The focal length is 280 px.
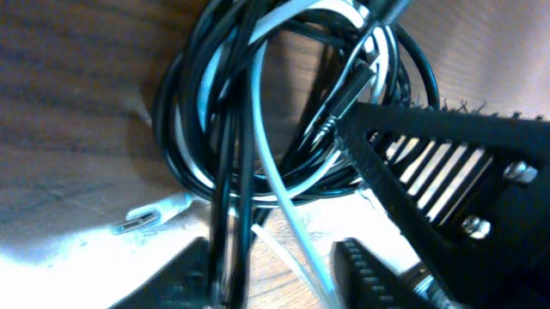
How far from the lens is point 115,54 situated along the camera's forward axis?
67mm

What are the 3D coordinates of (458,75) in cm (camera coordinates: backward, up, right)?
(-19.8, 5.7, 13.0)

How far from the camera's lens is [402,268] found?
35.8cm

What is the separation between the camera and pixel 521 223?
0.261 ft

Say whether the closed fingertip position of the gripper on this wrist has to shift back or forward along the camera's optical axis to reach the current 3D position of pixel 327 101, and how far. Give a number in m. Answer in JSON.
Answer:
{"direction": "forward", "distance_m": 0.018}

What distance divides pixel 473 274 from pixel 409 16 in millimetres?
113

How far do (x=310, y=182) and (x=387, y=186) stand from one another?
0.031 meters

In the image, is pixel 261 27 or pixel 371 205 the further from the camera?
pixel 371 205

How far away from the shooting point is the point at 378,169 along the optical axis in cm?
10.4

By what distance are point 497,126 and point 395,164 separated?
1.32 inches

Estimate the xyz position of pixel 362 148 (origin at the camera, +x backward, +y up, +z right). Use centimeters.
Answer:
(-10.8, 0.3, 3.3)

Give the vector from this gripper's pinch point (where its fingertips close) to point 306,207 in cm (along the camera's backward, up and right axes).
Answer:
(-5.7, 0.5, 1.7)

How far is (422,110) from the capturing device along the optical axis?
0.099 meters

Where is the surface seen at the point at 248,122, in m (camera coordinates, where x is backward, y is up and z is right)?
(-0.088, 0.010, -0.009)

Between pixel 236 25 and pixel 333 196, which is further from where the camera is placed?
pixel 333 196

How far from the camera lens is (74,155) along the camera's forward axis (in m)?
0.071

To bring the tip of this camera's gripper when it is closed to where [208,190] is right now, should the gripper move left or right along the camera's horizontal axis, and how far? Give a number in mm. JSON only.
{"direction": "left", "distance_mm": 22}

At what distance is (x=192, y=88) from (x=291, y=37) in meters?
0.041

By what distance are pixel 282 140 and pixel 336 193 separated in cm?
3.8

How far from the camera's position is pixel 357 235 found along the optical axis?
218mm

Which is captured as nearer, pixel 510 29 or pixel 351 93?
pixel 351 93

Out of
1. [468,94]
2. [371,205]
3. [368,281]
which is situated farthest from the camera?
[468,94]

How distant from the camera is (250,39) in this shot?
81 millimetres

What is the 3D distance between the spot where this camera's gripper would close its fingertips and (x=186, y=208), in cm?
3.6

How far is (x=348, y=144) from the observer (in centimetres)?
11.1

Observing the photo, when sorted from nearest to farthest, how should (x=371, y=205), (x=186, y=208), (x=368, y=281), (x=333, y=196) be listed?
(x=368, y=281) → (x=186, y=208) → (x=333, y=196) → (x=371, y=205)

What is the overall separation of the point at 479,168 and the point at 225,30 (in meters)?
0.092
